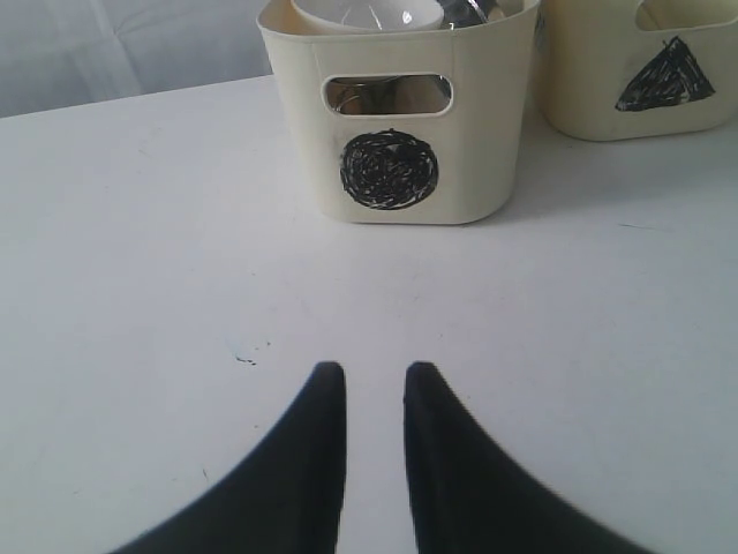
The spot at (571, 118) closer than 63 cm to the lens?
yes
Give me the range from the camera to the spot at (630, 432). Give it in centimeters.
about 28.7 cm
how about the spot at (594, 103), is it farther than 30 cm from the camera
yes
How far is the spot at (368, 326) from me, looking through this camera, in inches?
about 14.3 in
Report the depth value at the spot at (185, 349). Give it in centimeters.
about 36.6 cm
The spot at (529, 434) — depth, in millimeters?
about 292 mm
